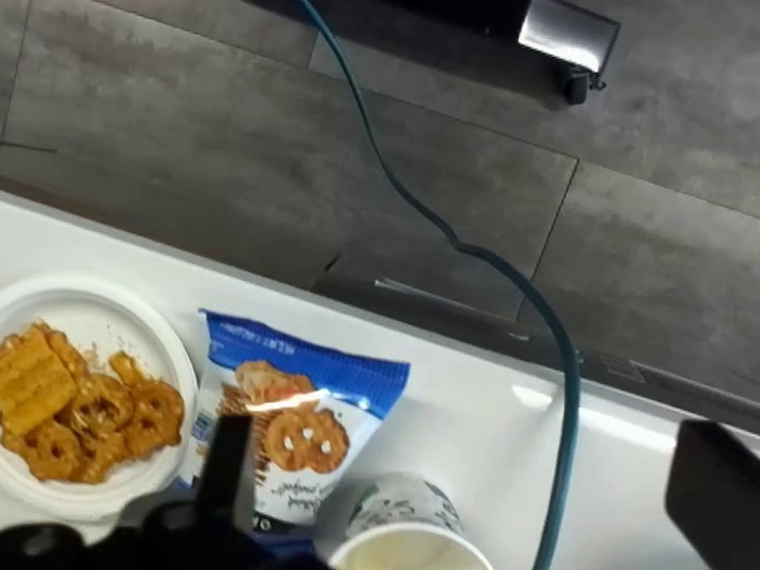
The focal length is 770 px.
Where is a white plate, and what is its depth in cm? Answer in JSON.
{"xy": [96, 311], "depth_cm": 47.3}
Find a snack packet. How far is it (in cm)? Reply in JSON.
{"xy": [317, 393], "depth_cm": 43.5}
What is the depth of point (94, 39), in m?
1.31
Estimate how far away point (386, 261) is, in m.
1.36
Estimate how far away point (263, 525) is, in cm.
44.5
